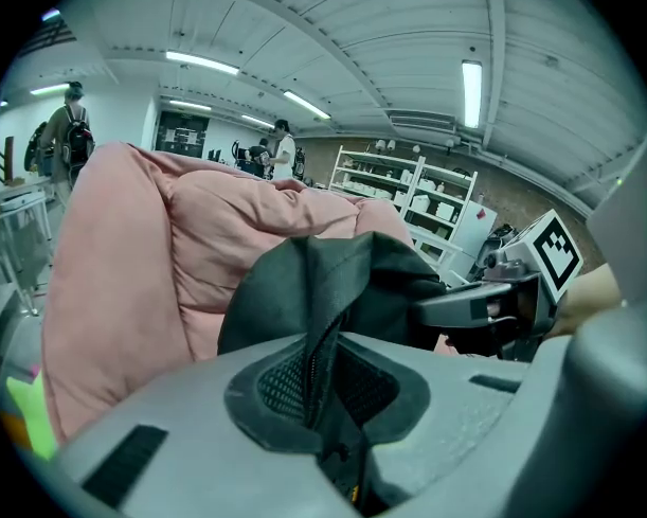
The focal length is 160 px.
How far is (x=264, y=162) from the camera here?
1.849 meters

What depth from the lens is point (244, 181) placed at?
0.733 feet

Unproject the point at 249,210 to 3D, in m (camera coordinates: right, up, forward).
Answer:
(-0.108, 0.071, 0.216)

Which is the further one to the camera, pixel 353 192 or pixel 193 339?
pixel 353 192

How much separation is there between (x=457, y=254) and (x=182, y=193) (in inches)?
133.06

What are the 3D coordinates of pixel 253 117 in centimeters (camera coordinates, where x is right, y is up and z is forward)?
(-219.8, 445.5, 376.8)

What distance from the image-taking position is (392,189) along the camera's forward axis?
3177mm

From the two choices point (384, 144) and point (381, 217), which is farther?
point (384, 144)

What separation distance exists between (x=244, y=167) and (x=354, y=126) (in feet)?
12.023

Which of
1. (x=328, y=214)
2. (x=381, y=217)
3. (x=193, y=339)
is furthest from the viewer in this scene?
(x=381, y=217)

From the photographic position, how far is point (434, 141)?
8.163 feet

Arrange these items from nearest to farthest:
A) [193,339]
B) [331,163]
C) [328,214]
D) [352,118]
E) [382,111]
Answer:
[193,339]
[328,214]
[382,111]
[352,118]
[331,163]

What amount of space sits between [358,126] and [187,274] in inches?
203.44

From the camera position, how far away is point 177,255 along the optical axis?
0.564 ft

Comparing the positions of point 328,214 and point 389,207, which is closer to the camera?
point 328,214

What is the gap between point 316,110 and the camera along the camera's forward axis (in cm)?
278.7

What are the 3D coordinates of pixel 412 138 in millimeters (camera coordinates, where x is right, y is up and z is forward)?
(2027, 2740, 2829)

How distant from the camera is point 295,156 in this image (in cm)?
196.0

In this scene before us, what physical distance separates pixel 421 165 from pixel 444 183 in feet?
1.881

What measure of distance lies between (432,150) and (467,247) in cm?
216.4

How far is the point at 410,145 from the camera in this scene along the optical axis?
2882mm

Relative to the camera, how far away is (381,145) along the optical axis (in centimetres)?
295.6

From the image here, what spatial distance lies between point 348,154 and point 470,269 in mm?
3581
